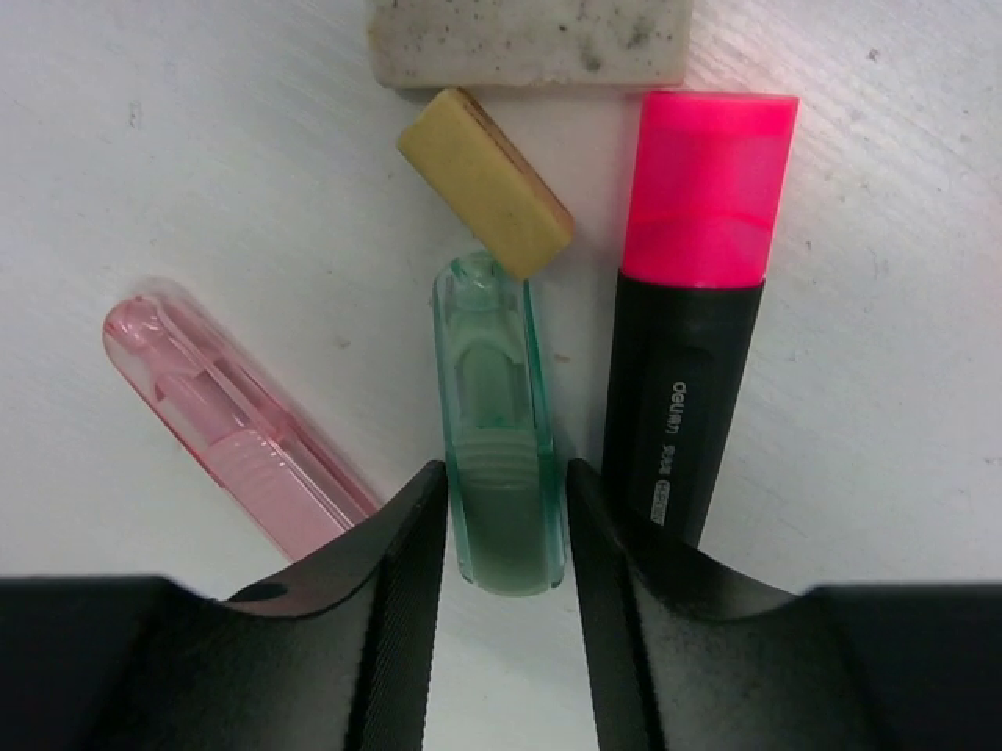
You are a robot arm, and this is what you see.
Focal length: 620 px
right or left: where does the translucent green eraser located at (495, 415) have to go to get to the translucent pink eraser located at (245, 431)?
Left

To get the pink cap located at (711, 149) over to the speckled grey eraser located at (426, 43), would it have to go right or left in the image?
Left

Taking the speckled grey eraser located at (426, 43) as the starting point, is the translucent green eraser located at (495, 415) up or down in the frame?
Down

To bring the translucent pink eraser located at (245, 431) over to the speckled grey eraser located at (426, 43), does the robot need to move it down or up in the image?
Up

